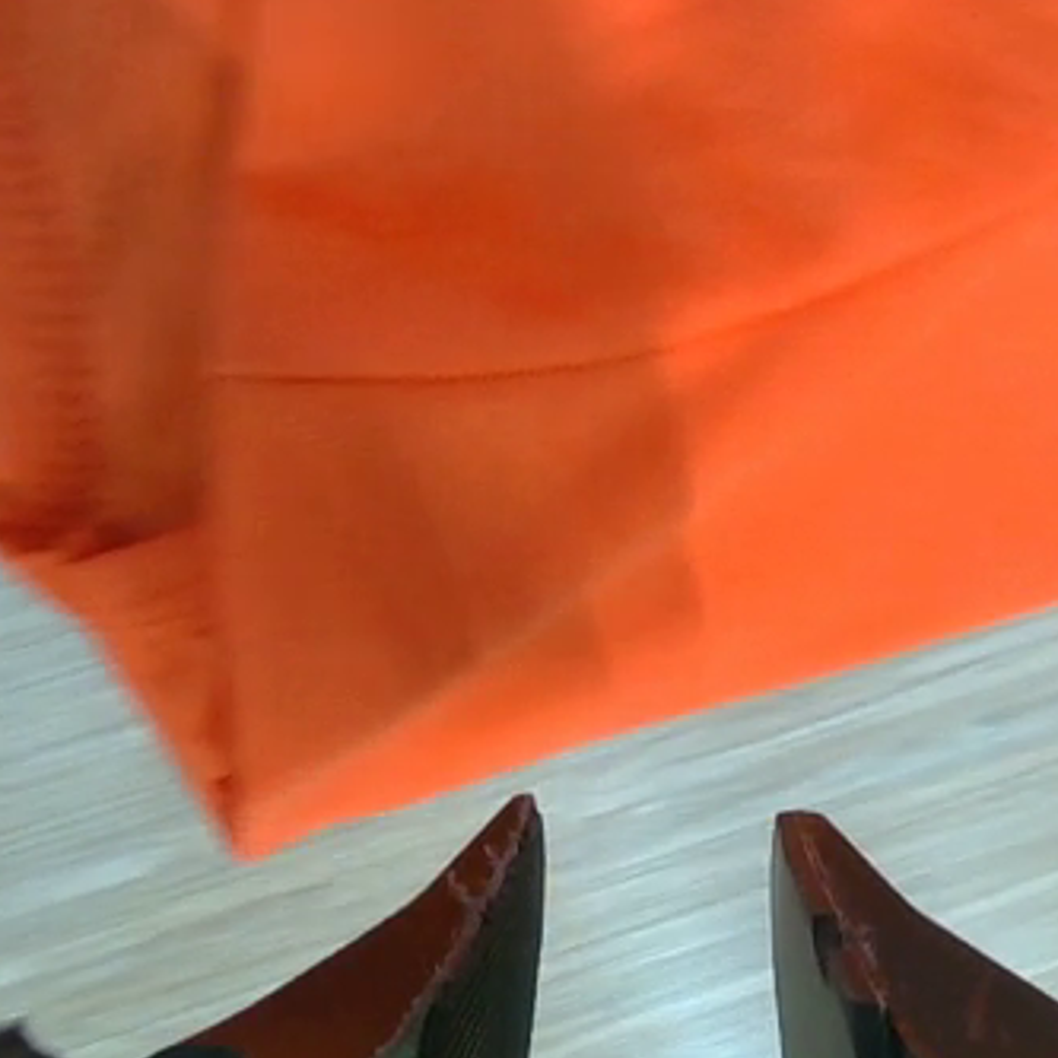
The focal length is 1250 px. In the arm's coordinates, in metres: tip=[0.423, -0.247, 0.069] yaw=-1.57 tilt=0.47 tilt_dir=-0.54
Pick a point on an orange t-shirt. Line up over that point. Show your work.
Orange t-shirt: pixel (544, 328)
Going straight down, the gripper lands at: (599, 681)
Error right in the picture ≈ -0.006 m
Error up in the picture ≈ 0.050 m
Picture right, in the arm's axes = (cos(yaw), sin(yaw)) = (cos(-1.57), sin(-1.57)) = (0.001, -1.000)
Picture up, in the arm's axes = (-sin(yaw), cos(yaw)) = (1.000, 0.001)
Move = error right * picture right + error up * picture up = -0.006 * (0.001, -1.000) + 0.050 * (1.000, 0.001) = (0.050, 0.006) m
New position = tip + move = (0.423, -0.247) + (0.050, 0.006) = (0.473, -0.241) m
Length of the move = sqrt(0.050^2 + 0.006^2) = 0.050 m
Lined up to begin with (within 0.02 m)? 0.050 >= 0.02, so no
